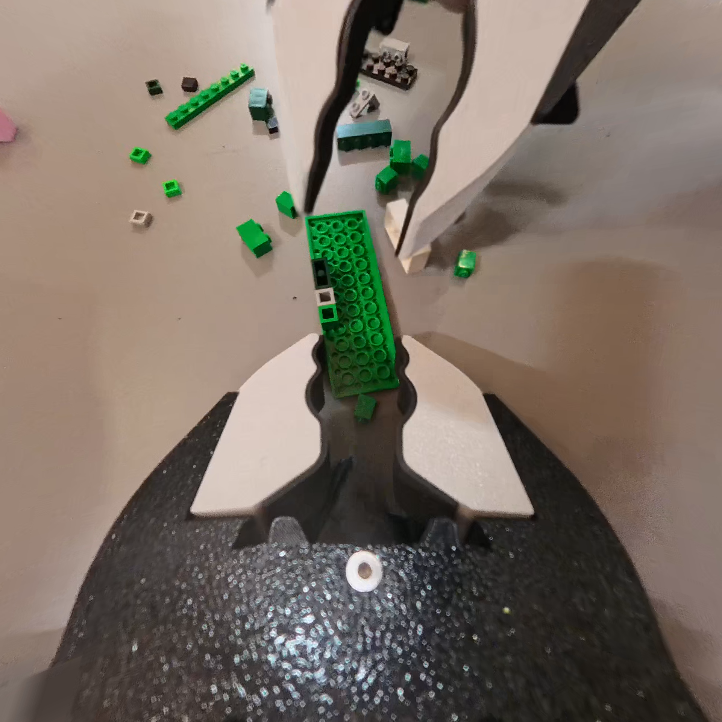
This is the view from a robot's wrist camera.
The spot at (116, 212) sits 6 inches from the camera.
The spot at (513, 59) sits 3 inches from the camera.
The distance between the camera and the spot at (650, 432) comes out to 5 inches.
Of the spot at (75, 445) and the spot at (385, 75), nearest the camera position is the spot at (75, 445).
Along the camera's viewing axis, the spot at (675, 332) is 6 inches out.
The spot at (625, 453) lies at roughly 5 inches from the camera.
